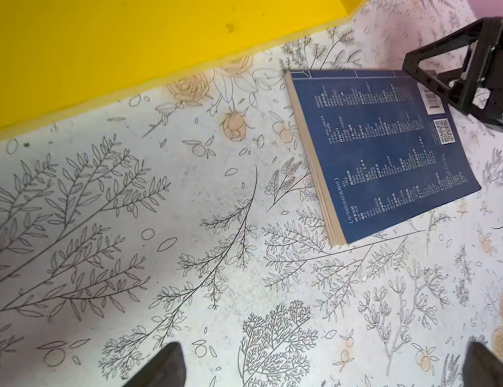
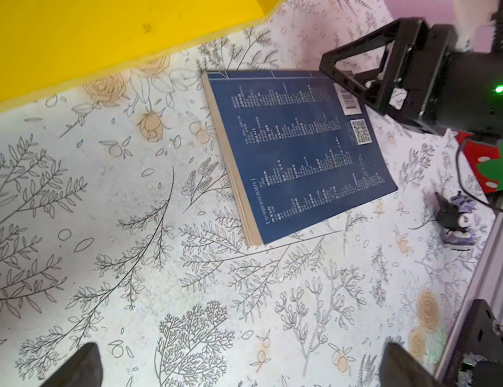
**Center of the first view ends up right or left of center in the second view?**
left

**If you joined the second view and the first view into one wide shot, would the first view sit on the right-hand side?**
no

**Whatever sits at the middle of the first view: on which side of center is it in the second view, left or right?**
left

